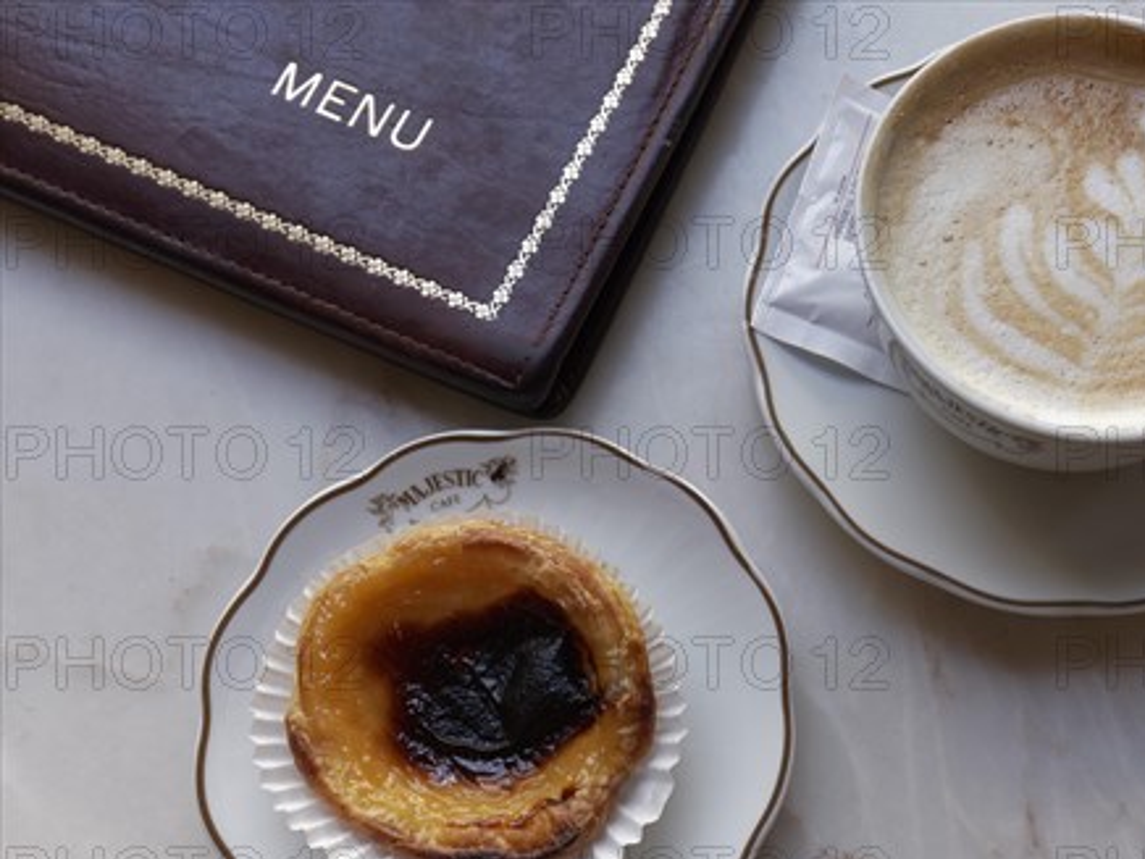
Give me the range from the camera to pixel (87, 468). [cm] In this image, the depth of pixel (87, 468) is roughly 64.9 cm.
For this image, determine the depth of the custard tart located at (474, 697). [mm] The estimated depth of the custard tart located at (474, 697) from the camera is 628 mm.
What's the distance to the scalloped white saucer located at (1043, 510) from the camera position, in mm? The scalloped white saucer located at (1043, 510) has a depth from the camera of 631 mm.
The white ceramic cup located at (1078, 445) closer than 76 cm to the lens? Yep
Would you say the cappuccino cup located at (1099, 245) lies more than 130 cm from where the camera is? Nope
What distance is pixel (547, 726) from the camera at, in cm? From the lens, pixel (547, 726) is about 62.2 cm away.
